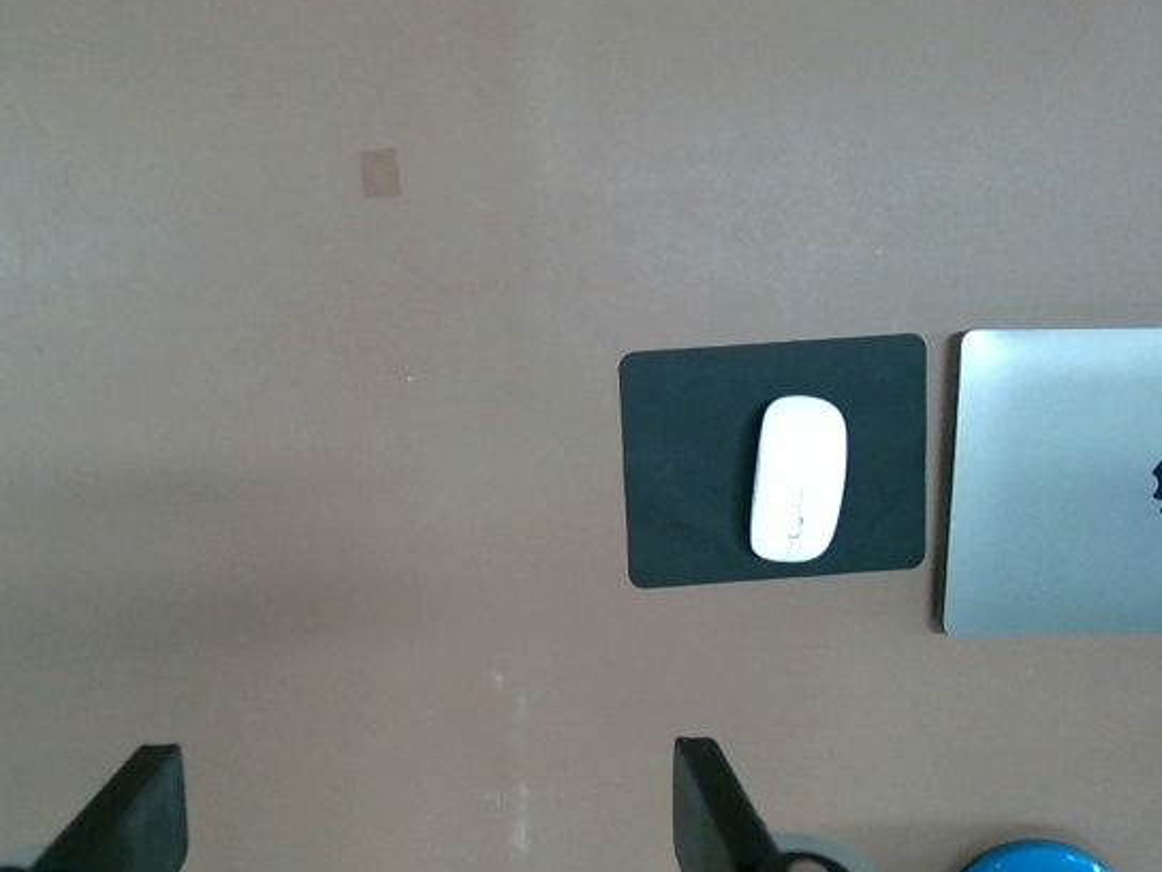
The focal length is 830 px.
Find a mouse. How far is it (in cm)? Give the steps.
Pixel: (804, 439)
Edges: (790, 563), (809, 395)
Size in pixels = √((809 - 790)² + (563 - 395)²) = 169 px
True size ≈ 11.5 cm
Depth = focal length · true size / size in pixels = 830 · 11.5 / 169 = 56.5 cm
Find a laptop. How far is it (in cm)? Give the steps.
Pixel: (1056, 499)
Edges: (1051, 330), (1051, 631)
Size in pixels = 631 - 330 = 301 px
True size ≈ 21.3 cm
Depth = focal length · true size / size in pixels = 830 · 21.3 / 301 = 58.7 cm
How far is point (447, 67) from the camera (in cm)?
52.3
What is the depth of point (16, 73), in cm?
51.9
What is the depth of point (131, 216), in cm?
53.4
